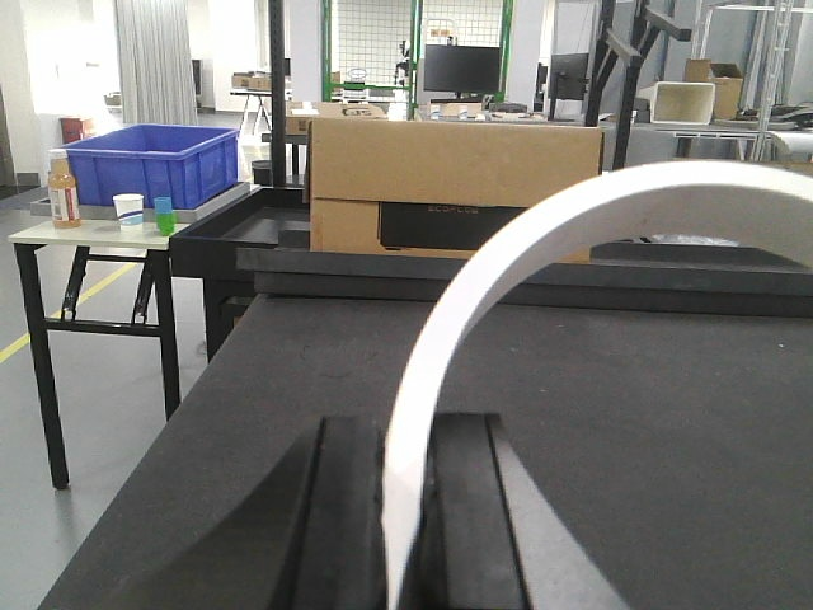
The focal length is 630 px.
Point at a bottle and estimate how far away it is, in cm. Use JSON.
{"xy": [65, 189], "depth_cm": 164.0}
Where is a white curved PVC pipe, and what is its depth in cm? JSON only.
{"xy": [534, 248], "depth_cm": 12.3}
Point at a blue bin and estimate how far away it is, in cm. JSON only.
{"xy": [153, 163], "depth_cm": 171.6}
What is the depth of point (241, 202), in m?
1.935
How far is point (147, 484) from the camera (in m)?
0.605
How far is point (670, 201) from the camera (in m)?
0.125
